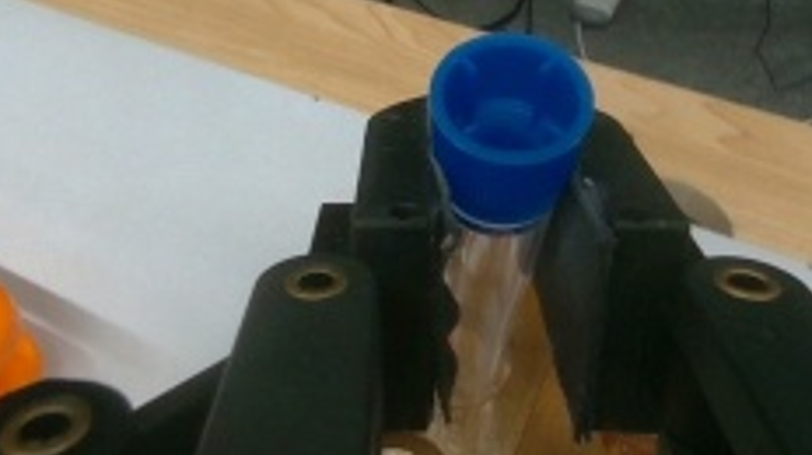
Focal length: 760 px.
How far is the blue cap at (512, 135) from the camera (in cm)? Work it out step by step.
True size ≈ 2.1 cm
Endpoints: (512, 36), (512, 225)
Size in the image = 225 - 36 = 189 px
Distance from the camera = focal length · true size / size in the image = 760 · 2.1 / 189 = 8.4 cm
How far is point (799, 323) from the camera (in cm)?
6.3
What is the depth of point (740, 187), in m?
0.32
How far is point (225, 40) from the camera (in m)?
0.39
